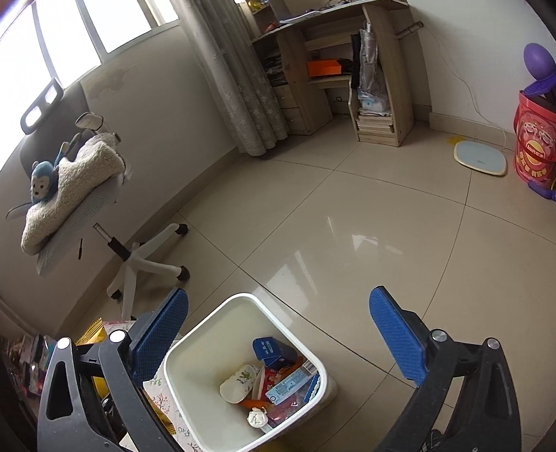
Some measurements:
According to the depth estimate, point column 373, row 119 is 920 mm from the camera.
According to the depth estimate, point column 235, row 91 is 1011 mm from the camera.
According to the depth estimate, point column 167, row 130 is 1116 mm from the camera.
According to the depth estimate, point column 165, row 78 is 979 mm from the camera.
